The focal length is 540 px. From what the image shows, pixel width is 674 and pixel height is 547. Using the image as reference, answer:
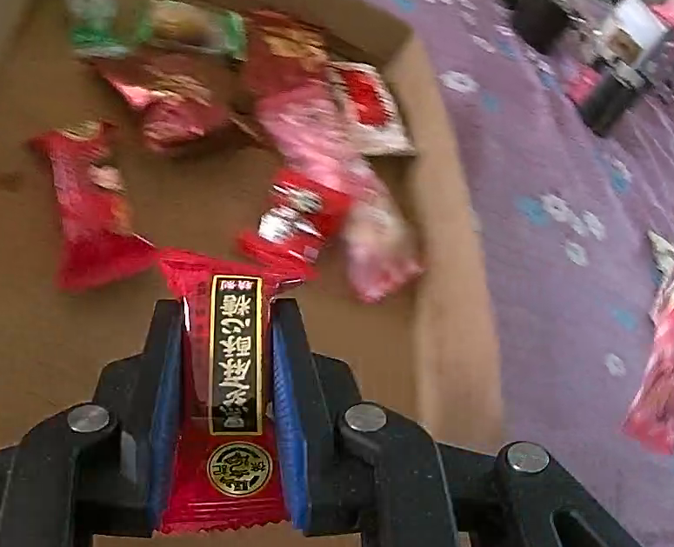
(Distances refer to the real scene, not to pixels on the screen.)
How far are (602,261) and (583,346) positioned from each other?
8.5 cm

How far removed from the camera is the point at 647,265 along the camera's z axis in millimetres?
387

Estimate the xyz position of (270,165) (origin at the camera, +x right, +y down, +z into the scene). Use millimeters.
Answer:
(-27, -44, 213)

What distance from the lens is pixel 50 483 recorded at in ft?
0.201

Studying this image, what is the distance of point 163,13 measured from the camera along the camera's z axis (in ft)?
0.672

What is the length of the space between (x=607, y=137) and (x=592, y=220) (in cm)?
14.8

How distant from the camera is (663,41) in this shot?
0.485 meters

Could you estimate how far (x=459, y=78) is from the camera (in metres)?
0.349

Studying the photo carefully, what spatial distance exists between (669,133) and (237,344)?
696mm

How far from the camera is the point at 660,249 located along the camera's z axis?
1.334ft

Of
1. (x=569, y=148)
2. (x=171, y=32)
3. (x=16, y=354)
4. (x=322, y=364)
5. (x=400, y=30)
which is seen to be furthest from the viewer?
(x=569, y=148)

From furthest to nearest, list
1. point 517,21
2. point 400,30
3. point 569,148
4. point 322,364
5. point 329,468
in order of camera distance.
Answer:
point 517,21 > point 569,148 > point 400,30 > point 322,364 > point 329,468

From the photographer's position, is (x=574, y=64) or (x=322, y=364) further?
(x=574, y=64)

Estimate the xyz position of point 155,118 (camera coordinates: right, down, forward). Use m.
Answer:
(-0.063, -0.054, 0.175)

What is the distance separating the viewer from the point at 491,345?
191 millimetres

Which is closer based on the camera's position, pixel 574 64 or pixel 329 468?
pixel 329 468

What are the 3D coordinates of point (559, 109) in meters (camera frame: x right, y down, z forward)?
(0.197, -0.130, 0.419)

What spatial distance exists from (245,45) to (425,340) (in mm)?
151

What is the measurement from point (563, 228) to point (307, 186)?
20.7 centimetres

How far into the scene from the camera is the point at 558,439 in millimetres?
242

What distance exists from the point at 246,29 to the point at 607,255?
28.6 cm

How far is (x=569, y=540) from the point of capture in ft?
0.219

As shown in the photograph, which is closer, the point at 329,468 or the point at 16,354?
the point at 329,468
